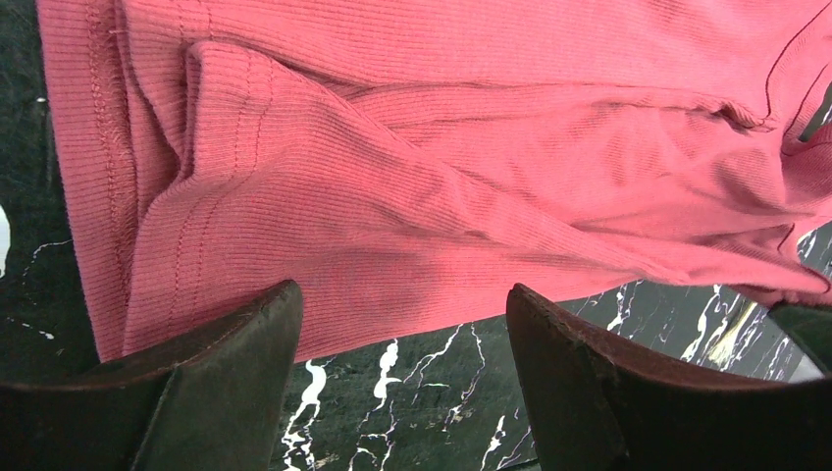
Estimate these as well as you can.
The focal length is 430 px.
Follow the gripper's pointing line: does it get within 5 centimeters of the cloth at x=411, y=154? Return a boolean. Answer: True
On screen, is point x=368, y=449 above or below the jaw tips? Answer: Below
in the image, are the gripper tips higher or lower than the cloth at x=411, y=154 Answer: Lower
